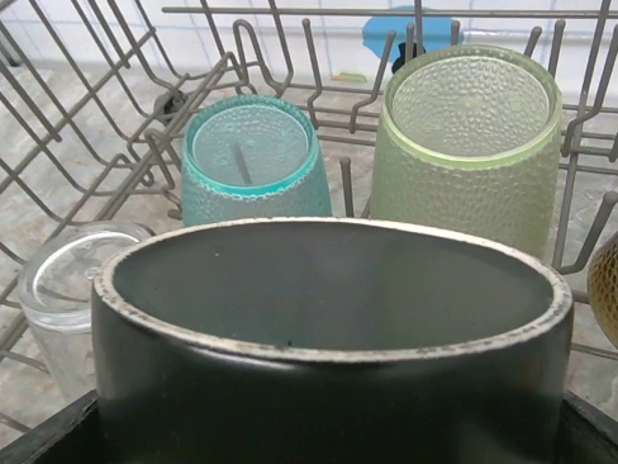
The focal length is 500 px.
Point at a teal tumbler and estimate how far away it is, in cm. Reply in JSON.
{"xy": [253, 162], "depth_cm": 19.2}
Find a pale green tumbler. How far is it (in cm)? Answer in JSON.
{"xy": [469, 143], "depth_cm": 15.4}
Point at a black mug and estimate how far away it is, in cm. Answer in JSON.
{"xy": [329, 372], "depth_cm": 5.2}
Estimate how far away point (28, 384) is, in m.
0.316
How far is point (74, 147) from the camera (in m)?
0.485
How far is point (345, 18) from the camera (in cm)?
44.4
